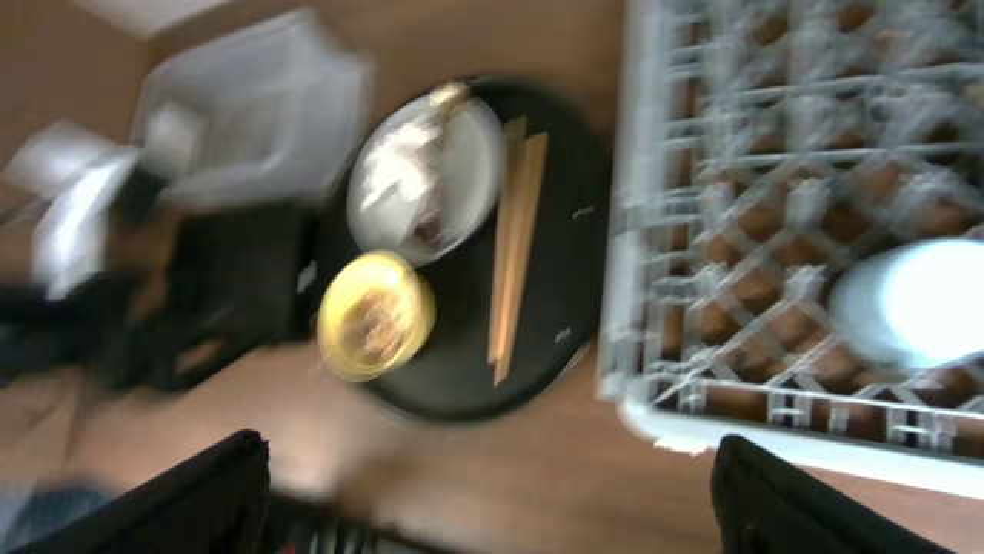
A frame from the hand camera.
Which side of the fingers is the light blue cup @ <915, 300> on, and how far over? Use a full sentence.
Laterally, the light blue cup @ <915, 300> lies away from the gripper tips by 21.6cm to the right.

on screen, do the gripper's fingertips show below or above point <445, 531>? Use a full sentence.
In the photo, the gripper's fingertips are above point <445, 531>.

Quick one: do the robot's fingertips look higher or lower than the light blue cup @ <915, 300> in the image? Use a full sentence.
In the image, the robot's fingertips appear lower than the light blue cup @ <915, 300>.

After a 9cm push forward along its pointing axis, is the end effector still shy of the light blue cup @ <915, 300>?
yes

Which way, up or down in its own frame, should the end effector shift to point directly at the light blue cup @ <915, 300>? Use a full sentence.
To aim directly at the light blue cup @ <915, 300>, the end effector must shift, in its own frame, down.

